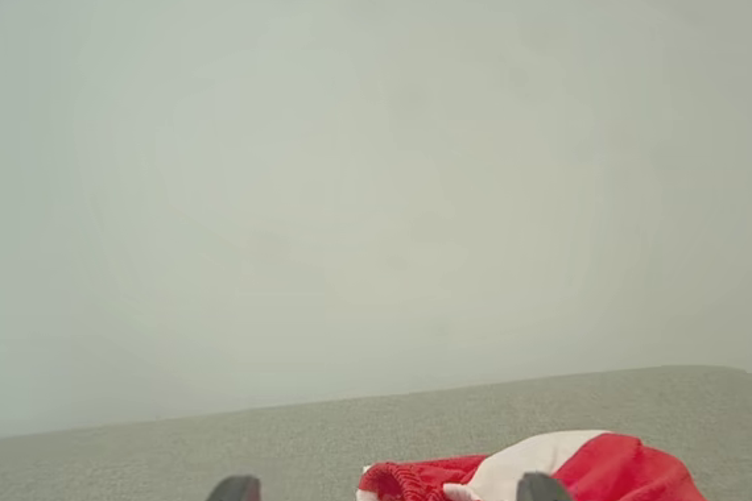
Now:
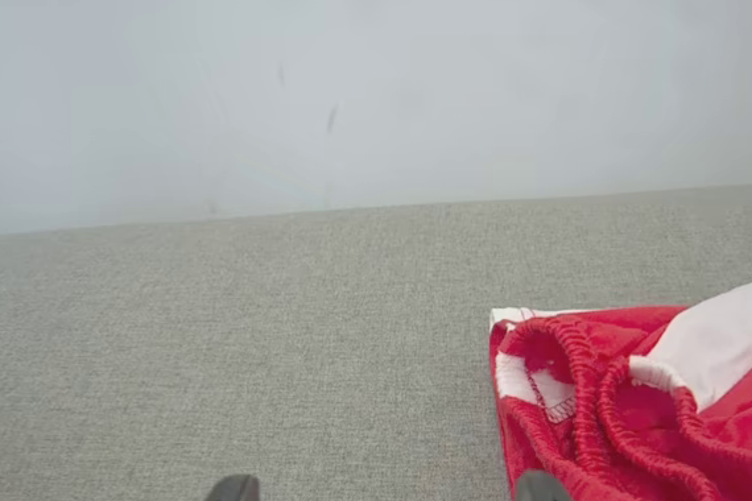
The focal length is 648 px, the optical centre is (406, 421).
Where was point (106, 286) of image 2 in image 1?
[63, 472]
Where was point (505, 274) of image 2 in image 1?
[380, 445]
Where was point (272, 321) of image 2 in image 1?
[198, 488]
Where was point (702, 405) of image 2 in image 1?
out of view
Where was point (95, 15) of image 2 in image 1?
[65, 271]
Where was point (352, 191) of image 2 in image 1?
[273, 396]
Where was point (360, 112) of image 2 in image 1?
[276, 336]
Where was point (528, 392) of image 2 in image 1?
out of view
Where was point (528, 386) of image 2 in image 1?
out of view
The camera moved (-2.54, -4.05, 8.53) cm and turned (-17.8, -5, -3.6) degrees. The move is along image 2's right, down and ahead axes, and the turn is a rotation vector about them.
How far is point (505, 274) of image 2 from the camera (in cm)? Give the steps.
In image 1: (380, 445)
Lens distortion: small
Without the rotation = (380, 445) rotated by (17.8, 5, 3.6) degrees = (442, 239)
Parallax in x = 442 - 505 = -63 px
Pixels from centre = 442 - 406 = 36 px
Depth = (focal length · move right - pixels from centre · move ahead) / parallax = (648 · (-2.54) - 36 · 8.53) / (-63) = (-1645.92 - 307.08) / (-63) = -1953 / (-63) = 31.0 cm
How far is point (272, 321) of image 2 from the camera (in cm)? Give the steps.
In image 1: (198, 488)
Lens distortion: small
Without the rotation = (198, 488) rotated by (17.8, 5, 3.6) degrees = (258, 274)
Parallax in y = 274 - 321 = -47 px
Pixels from centre = 274 - 421 = -147 px
Depth = (focal length · move down - pixels from centre · move ahead) / parallax = (648 · (-4.05) - (-147) · 8.53) / (-47) = (-2624.4 - (-1253.91)) / (-47) = -1370.49 / (-47) = 29.2 cm
